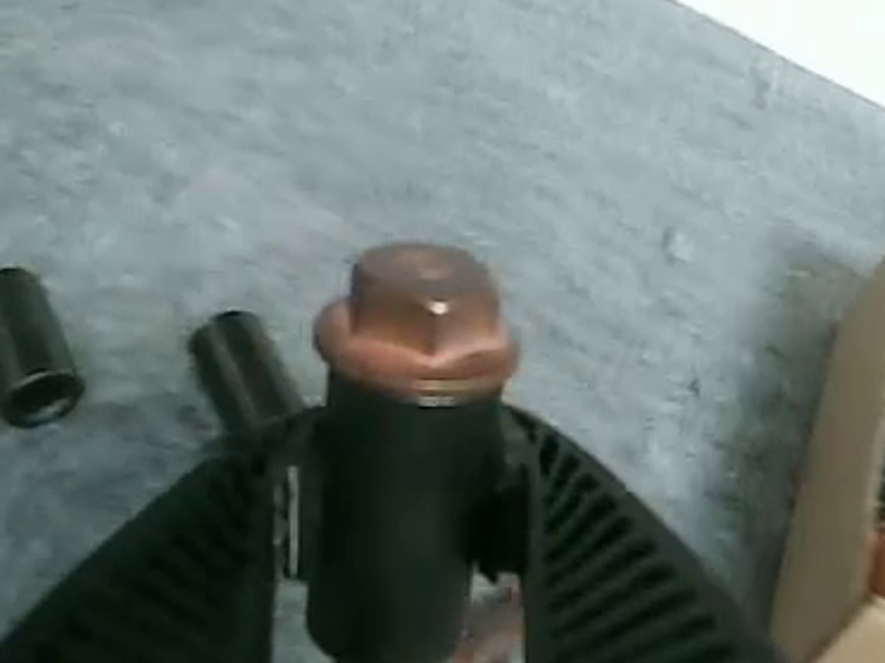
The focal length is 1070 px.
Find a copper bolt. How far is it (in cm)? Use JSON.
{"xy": [417, 331], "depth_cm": 10.9}
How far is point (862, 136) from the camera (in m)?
0.423
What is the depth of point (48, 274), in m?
0.261
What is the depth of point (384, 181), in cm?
32.2
